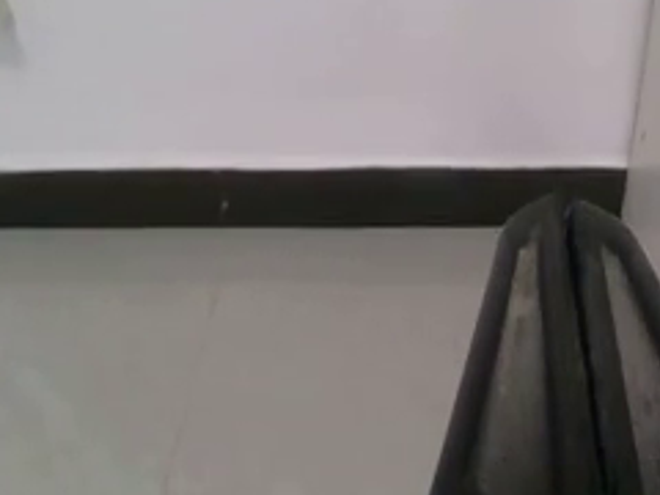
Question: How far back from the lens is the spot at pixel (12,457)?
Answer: around 833 mm

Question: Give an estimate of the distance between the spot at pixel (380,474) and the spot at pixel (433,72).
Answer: around 374 mm

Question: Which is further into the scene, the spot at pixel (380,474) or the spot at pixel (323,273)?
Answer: the spot at pixel (323,273)

